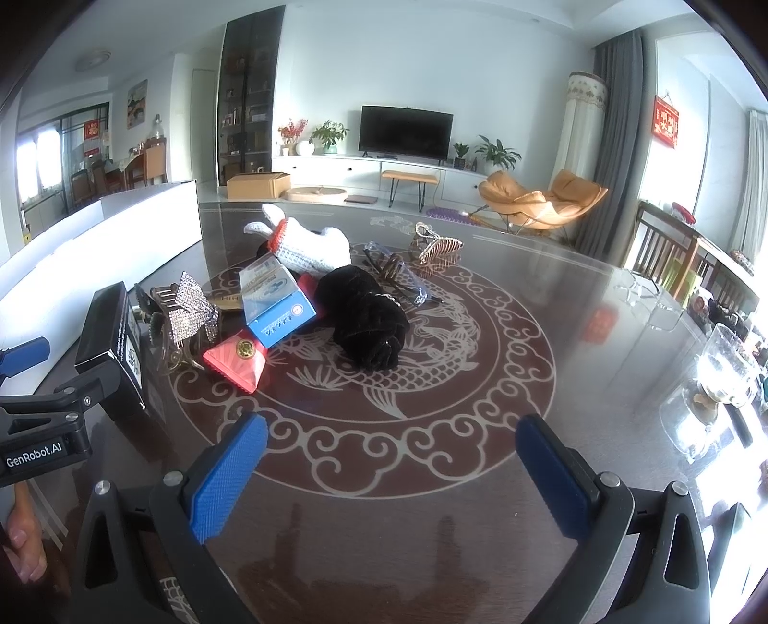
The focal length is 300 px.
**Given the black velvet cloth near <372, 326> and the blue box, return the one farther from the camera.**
black velvet cloth

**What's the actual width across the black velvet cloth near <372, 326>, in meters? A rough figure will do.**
0.05

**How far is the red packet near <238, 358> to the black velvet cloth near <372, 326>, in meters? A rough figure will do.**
0.10

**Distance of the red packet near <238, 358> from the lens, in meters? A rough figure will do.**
0.18

